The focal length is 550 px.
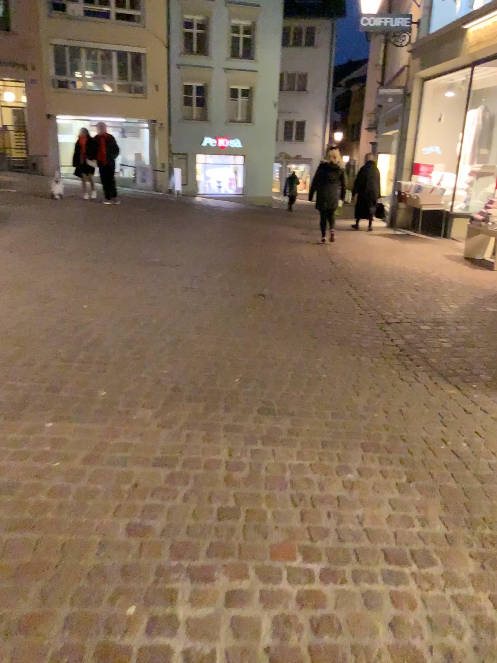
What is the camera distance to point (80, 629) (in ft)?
4.99

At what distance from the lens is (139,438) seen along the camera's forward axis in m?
2.55

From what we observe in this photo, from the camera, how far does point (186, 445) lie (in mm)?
2508

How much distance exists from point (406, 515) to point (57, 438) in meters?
1.53

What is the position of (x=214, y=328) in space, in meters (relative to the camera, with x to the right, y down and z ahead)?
(-0.25, 0.04, 4.14)

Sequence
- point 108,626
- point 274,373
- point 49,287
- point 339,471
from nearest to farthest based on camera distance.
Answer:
1. point 108,626
2. point 339,471
3. point 274,373
4. point 49,287

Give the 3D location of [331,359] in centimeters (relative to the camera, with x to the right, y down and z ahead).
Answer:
(57, 24, 376)

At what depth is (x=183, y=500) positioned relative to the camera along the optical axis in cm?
212

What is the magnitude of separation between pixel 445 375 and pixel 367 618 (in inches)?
91.1

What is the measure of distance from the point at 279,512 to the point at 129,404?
3.69ft

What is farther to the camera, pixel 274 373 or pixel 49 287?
pixel 49 287

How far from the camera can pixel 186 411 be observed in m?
2.84

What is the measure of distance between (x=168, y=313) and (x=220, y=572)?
281 cm

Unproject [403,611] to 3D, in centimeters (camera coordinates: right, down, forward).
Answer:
(47, 86, 165)

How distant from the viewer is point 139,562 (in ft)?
5.86

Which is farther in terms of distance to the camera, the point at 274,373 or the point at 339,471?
the point at 274,373

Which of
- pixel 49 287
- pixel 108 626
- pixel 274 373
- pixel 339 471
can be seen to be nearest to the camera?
pixel 108 626

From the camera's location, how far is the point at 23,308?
13.5 ft

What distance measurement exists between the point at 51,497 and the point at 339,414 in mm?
1519

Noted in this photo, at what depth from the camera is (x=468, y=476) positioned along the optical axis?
7.95 feet

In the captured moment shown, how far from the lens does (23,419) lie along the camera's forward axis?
263cm

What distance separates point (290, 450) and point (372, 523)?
0.57 m

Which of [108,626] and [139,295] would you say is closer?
[108,626]
